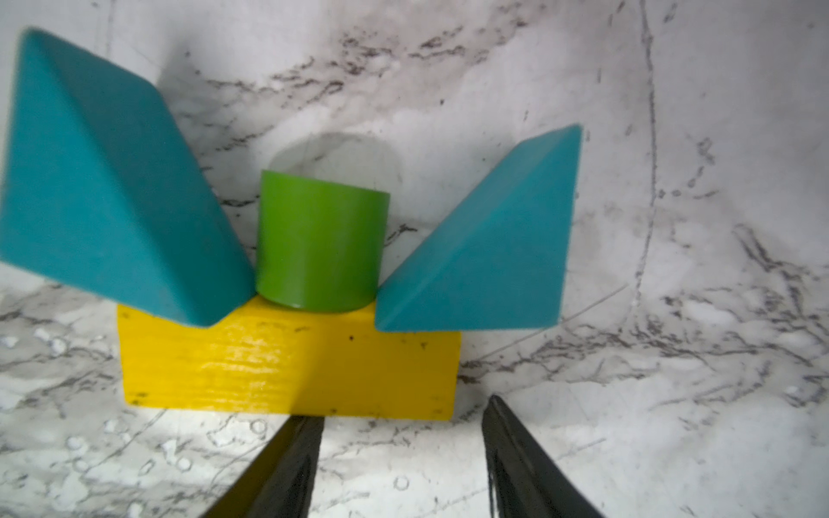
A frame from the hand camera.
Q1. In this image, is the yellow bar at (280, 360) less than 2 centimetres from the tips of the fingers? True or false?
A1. false

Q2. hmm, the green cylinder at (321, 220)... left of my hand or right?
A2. My answer: left.

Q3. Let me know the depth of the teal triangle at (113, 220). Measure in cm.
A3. It's about 6 centimetres away.

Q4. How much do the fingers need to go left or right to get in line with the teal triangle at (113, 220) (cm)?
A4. For the teal triangle at (113, 220): 6 centimetres left.

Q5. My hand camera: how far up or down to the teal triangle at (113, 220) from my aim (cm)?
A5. Around 7 centimetres up, I think.

